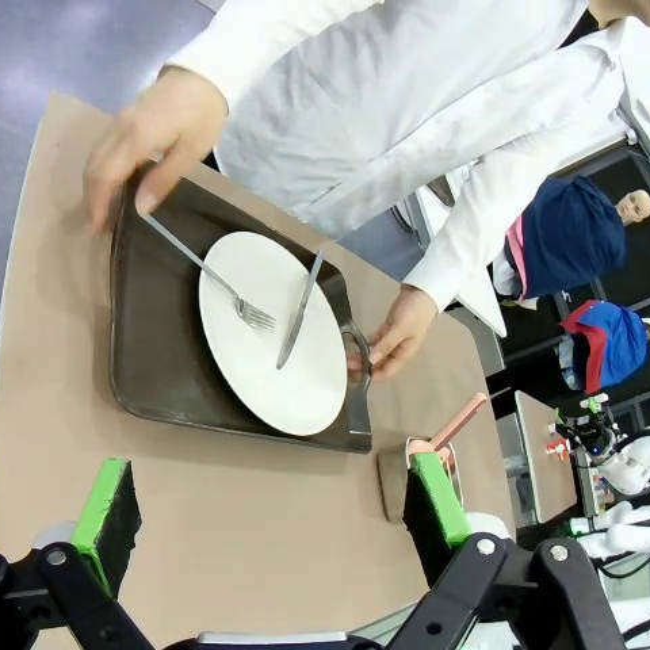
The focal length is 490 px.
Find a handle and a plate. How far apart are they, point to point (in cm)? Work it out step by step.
Handle: at (348, 328), depth ≈ 69.6 cm
Plate: at (297, 398), depth ≈ 56.5 cm
Offset across the image ≈ 11.7 cm
Depth offset = 69.6 − 56.5 = 13.1 cm
Total distance = √(offset across the image² + depth offset²) = √(11.7² + 13.1²) = 17.6 cm
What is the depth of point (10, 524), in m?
0.299
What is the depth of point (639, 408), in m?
3.282
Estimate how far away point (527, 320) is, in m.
4.215
